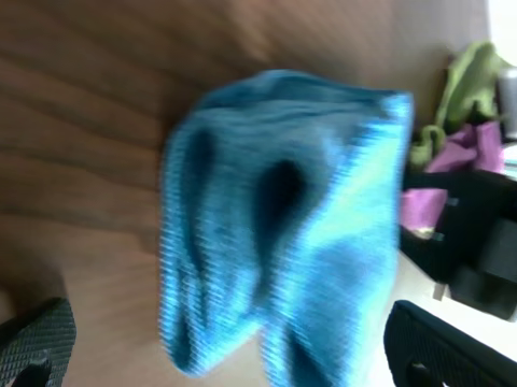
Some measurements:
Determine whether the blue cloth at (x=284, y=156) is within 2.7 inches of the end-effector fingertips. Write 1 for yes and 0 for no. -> 1
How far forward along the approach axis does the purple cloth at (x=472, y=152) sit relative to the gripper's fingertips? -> 30.5 centimeters.
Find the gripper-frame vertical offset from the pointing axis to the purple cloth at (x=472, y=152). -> Down by 5.8 centimeters.
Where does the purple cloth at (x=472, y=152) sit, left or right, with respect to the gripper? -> Right.
